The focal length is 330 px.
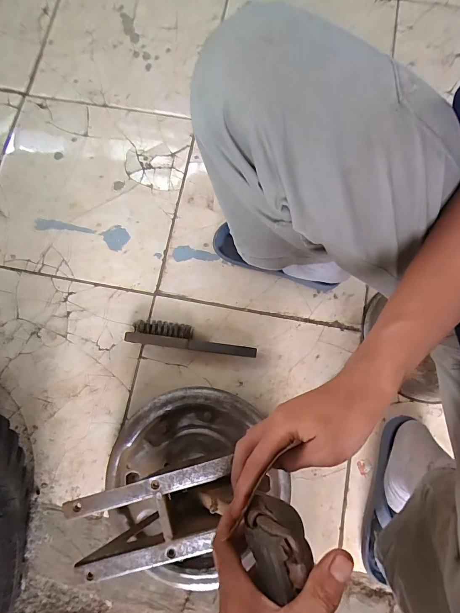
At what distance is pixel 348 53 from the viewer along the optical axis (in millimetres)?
212

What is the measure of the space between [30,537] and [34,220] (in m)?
0.581

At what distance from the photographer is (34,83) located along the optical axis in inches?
28.41

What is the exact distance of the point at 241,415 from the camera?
21.41 inches

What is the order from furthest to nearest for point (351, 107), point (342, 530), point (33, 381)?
point (33, 381) > point (342, 530) > point (351, 107)

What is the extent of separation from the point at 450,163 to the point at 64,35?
0.846 metres

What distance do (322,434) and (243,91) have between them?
24.8 centimetres

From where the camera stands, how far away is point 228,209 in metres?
0.383

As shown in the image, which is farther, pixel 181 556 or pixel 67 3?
pixel 67 3

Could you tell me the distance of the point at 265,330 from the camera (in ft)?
2.028

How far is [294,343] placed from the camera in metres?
0.612

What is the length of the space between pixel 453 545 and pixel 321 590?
19.7 cm

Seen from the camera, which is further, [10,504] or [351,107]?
[10,504]

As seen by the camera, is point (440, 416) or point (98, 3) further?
point (98, 3)

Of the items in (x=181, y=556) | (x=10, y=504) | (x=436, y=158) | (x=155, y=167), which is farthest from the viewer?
(x=155, y=167)

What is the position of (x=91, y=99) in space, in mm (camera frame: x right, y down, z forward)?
(-299, -446, 705)

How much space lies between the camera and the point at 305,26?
0.639 feet

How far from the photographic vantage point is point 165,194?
0.658m

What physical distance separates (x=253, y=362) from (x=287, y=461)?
33.4 centimetres

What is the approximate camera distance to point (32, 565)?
0.561 meters

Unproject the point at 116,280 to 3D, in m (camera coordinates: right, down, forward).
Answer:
(-0.222, -0.051, 0.639)

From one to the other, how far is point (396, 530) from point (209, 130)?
0.483 metres

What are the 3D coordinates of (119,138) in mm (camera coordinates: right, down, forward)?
(-236, -358, 695)
